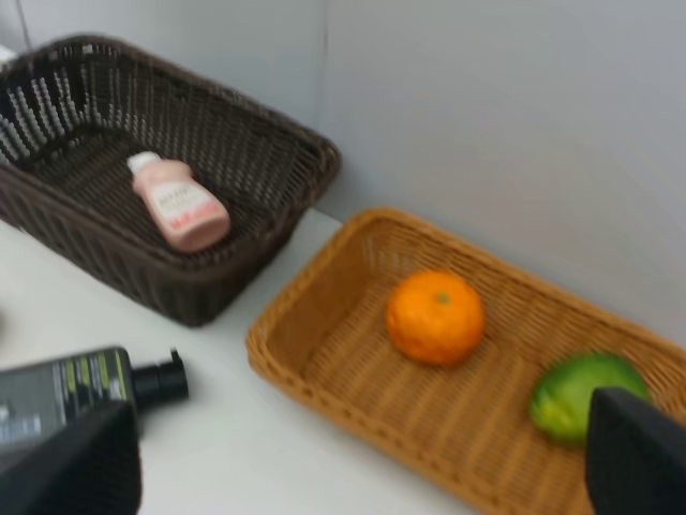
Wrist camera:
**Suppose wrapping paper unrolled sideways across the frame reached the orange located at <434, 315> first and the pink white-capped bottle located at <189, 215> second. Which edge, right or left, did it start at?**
right

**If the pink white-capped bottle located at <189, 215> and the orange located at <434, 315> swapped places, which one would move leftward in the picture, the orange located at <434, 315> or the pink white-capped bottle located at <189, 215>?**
the orange

